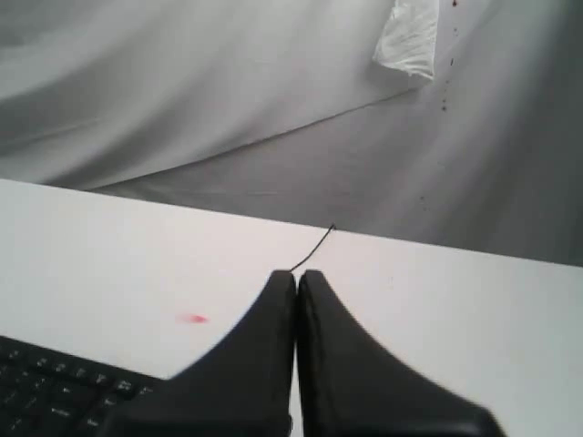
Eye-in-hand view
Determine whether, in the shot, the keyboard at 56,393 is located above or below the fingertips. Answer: below
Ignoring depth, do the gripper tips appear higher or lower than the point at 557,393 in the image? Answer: higher
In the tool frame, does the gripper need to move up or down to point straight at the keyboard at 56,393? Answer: down
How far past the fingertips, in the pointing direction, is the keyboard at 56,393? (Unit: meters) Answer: 0.164
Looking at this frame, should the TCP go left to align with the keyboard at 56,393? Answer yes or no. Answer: yes
